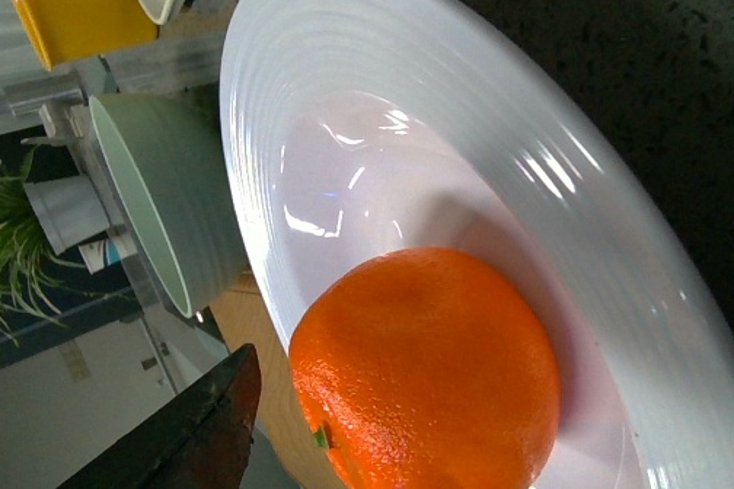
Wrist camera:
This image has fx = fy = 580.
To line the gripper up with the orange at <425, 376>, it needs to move 1 centimetre left.
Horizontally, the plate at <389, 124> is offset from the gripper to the left.
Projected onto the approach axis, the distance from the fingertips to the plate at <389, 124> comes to 7 centimetres.
